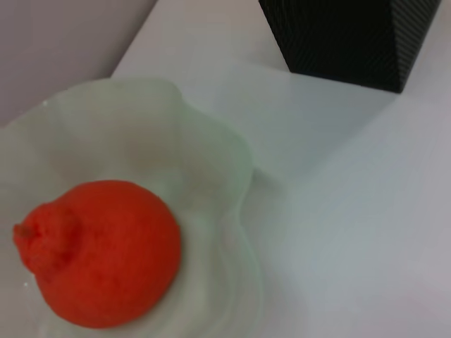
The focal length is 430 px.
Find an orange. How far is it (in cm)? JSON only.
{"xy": [99, 263], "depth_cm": 21.5}
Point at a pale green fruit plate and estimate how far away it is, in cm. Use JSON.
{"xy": [212, 148], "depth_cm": 23.8}
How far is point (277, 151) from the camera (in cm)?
26.6
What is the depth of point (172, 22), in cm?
35.0
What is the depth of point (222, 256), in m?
0.243
